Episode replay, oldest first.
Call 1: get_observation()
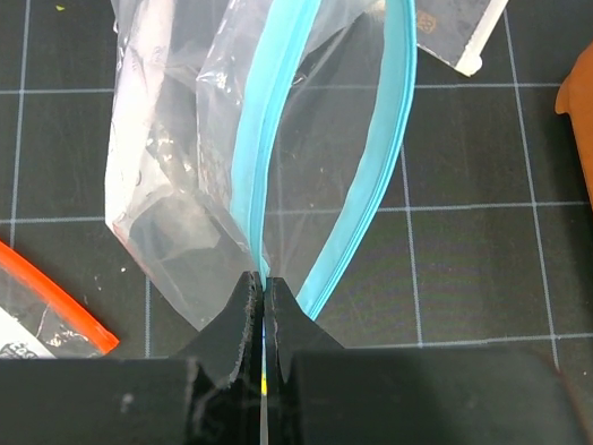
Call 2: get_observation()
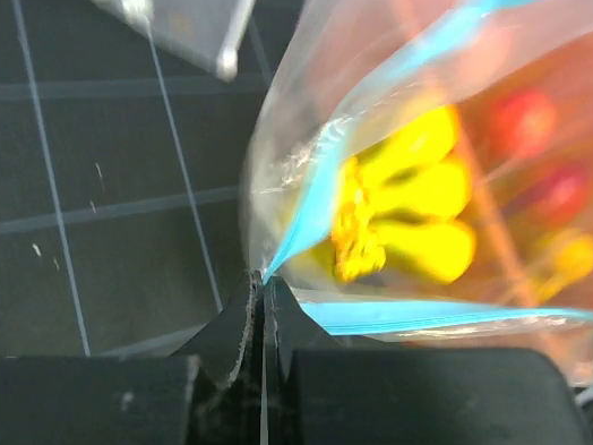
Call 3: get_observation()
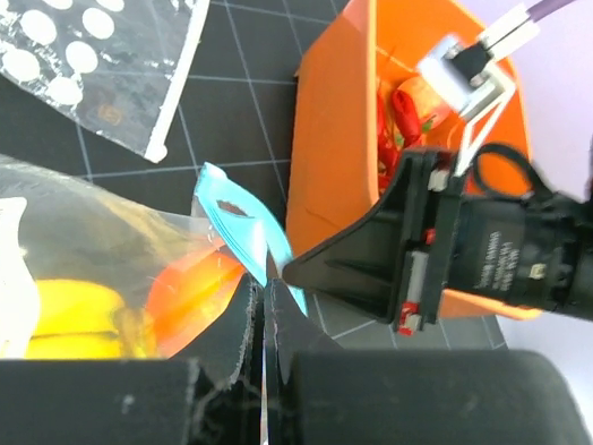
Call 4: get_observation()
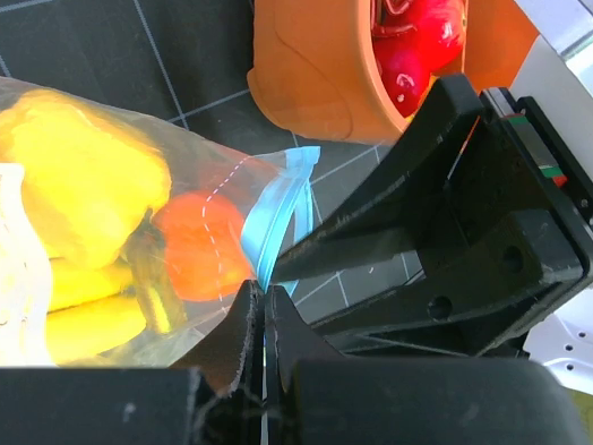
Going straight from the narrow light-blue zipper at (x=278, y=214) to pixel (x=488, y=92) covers 89 mm.
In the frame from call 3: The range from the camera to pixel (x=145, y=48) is 459 mm.
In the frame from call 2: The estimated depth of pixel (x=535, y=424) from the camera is 31 mm.
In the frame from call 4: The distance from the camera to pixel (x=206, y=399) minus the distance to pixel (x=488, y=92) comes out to -124 mm.
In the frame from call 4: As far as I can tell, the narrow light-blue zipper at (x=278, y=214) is 145 mm from the camera.
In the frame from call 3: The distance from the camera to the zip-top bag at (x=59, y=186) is 358 mm.
